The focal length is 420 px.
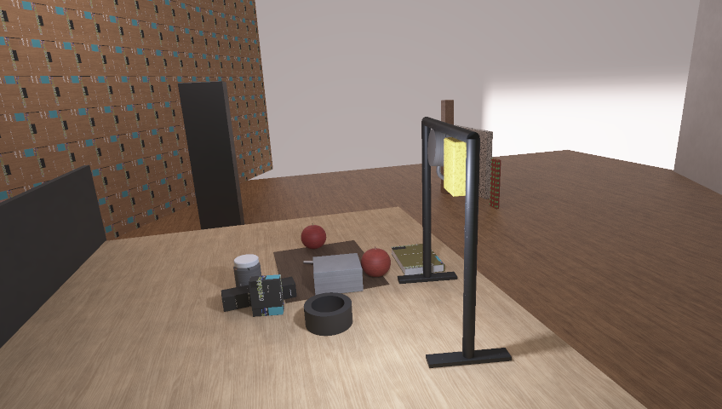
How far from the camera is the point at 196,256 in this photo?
140.8cm

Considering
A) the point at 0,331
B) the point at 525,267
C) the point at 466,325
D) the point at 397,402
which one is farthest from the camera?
the point at 525,267

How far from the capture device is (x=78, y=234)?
1389mm

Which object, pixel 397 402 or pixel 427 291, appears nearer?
pixel 397 402

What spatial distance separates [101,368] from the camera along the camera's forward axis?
2.802ft

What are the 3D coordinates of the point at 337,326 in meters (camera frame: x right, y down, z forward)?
(-0.051, 0.267, 0.926)

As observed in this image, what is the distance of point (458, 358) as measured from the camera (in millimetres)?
811

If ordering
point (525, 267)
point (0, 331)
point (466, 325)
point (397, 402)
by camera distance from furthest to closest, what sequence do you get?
1. point (525, 267)
2. point (0, 331)
3. point (466, 325)
4. point (397, 402)

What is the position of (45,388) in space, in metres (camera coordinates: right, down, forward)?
(-0.598, 0.348, 0.804)

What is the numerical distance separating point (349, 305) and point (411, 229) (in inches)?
25.98

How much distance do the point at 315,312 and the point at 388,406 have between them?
282 mm

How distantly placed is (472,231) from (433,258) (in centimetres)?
51.7

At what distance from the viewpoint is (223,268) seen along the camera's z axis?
130.3 cm

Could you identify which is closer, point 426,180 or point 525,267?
point 426,180

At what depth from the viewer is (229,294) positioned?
104.7 cm

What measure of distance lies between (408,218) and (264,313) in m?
0.82

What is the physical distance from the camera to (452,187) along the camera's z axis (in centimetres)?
84.4

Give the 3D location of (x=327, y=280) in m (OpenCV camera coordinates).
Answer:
(-0.086, 0.196, 1.091)

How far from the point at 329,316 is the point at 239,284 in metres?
0.32

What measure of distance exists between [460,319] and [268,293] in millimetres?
449

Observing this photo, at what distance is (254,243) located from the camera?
150.6 centimetres

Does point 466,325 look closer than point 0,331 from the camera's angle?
Yes

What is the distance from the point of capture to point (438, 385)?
75.9 centimetres
